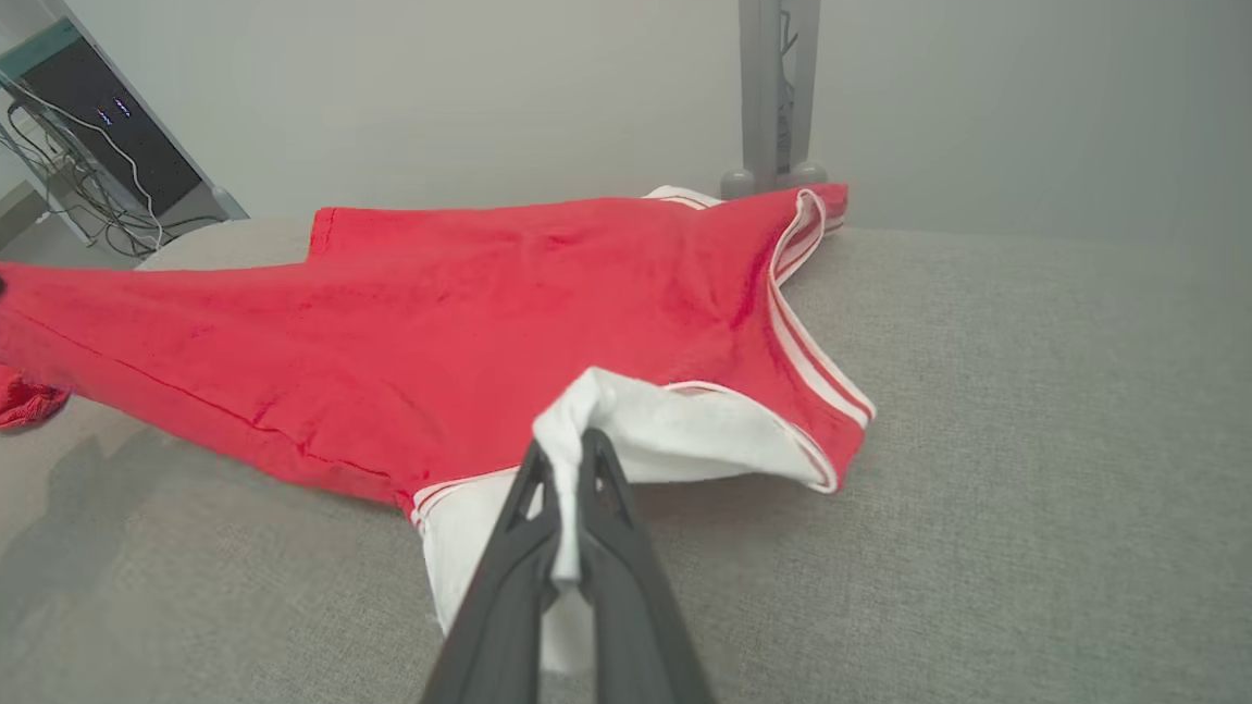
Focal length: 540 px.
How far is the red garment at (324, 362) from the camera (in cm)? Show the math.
Real size ≈ 38.8 cm
Endpoints: (29, 377), (809, 339)
Apparent size = sqrt((809 - 29)^2 + (377 - 339)^2) = 781 px
Depth = focal length * real size / apparent size = 540 * 38.8 / 781 = 26.8 cm
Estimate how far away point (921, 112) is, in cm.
49.8
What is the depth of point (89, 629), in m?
0.26
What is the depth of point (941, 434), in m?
0.23
